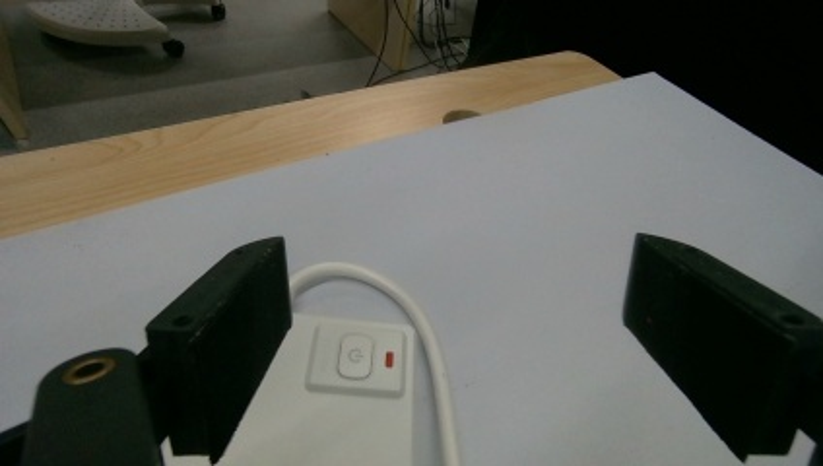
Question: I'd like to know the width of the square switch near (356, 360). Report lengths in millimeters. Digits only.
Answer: 38

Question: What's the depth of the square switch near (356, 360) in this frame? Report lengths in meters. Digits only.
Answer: 0.168

